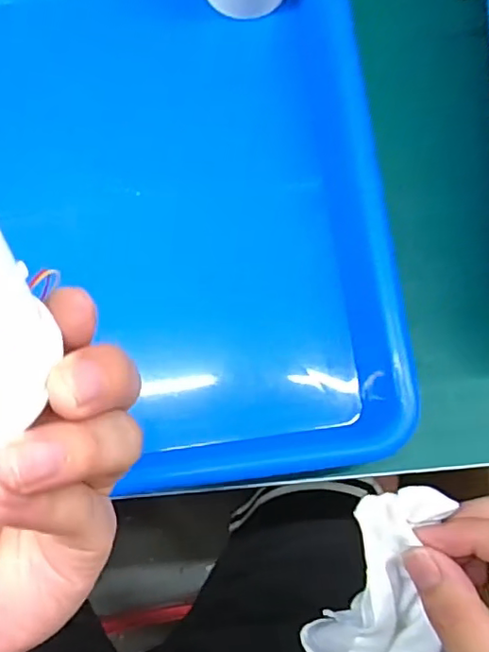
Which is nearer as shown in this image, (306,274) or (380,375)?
(380,375)

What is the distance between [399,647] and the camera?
0.265 meters

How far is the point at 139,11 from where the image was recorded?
391mm

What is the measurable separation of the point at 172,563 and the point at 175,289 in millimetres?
700

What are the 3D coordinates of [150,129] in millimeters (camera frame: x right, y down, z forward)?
(-63, -122, 406)

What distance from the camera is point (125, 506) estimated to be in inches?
39.53

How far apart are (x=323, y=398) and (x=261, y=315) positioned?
70mm

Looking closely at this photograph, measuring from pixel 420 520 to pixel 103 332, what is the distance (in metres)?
0.264

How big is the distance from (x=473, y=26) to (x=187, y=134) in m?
0.164

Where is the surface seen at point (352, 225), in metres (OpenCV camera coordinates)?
(0.055, -0.050, 0.348)

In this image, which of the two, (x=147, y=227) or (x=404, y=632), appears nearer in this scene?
(x=404, y=632)

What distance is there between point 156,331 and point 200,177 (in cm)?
10.4

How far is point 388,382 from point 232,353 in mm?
115

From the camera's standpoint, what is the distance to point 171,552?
3.192 feet

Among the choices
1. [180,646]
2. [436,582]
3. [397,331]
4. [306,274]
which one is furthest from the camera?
[180,646]

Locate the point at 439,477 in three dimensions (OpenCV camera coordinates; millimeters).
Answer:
(208, 167, 666)

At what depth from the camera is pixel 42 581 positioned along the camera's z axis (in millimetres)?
175

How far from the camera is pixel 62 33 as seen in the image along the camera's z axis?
1.275 feet

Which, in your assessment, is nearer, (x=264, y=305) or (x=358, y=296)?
(x=358, y=296)

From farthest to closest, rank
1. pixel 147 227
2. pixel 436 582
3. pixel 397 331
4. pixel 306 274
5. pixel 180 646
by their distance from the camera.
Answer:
pixel 180 646, pixel 147 227, pixel 306 274, pixel 397 331, pixel 436 582

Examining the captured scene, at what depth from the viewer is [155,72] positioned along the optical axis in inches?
15.64

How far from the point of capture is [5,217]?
410mm

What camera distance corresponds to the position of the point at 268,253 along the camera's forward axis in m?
0.386
